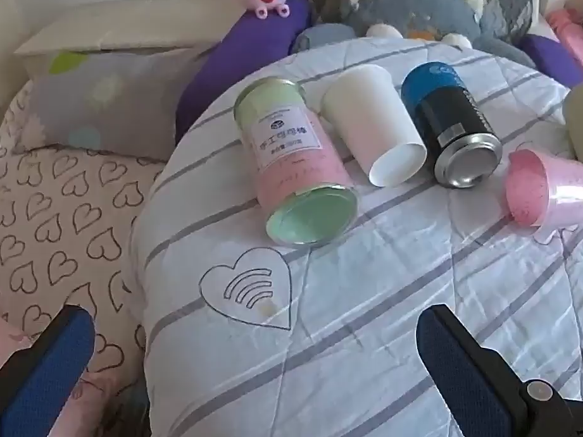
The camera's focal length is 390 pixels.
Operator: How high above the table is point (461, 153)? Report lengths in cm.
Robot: 3.8
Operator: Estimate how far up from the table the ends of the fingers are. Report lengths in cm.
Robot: 11.6
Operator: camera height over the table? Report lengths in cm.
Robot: 23.7
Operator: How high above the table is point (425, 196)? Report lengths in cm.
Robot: 0.0
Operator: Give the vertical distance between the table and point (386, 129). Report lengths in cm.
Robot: 4.9
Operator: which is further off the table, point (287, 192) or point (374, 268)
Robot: point (287, 192)
